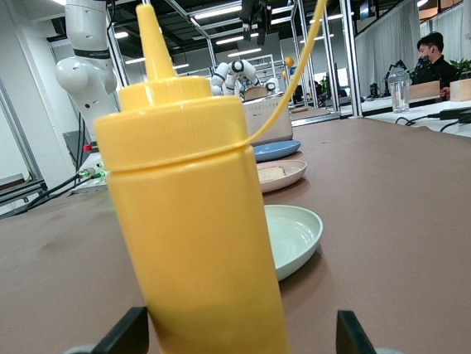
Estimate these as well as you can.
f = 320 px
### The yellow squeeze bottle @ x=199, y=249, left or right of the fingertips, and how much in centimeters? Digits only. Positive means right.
-1.2

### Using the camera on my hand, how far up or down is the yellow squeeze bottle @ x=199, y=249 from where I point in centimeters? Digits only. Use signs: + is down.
-5.0

